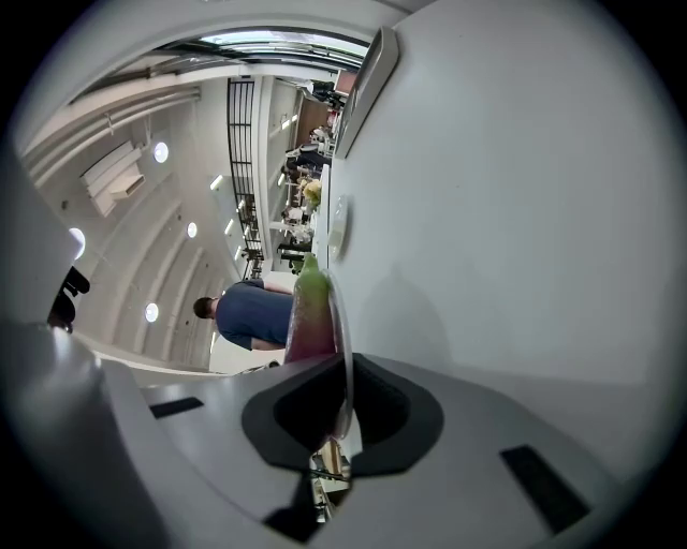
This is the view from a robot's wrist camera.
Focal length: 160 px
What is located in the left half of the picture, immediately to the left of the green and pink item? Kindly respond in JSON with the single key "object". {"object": "person in a dark blue shirt"}
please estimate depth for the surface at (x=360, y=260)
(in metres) 0.248 metres from the camera.
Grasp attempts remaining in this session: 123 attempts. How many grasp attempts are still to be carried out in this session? 123 attempts
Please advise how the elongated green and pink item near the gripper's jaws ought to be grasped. Gently but securely, around its middle.
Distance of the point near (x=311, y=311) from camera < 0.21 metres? yes
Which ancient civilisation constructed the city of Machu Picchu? The Inca civilisation
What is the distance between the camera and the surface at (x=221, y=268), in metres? 5.644 metres or so.
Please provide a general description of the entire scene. A gripper with dark fingertips is positioned beside a plain, pale surface, with an elongated green and pink item near its jaws. The wide-angle view appears turned on its side and shows a bright interior with ceiling lights, a black railing and people in the background.
